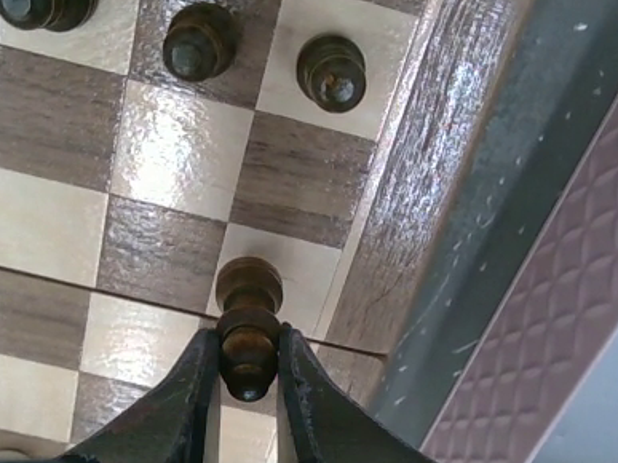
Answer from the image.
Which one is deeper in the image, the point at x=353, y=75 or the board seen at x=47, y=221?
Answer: The board seen at x=47, y=221 is deeper.
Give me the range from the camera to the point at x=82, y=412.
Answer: The depth is 18 cm.
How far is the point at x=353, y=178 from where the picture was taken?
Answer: Roughly 16 cm.
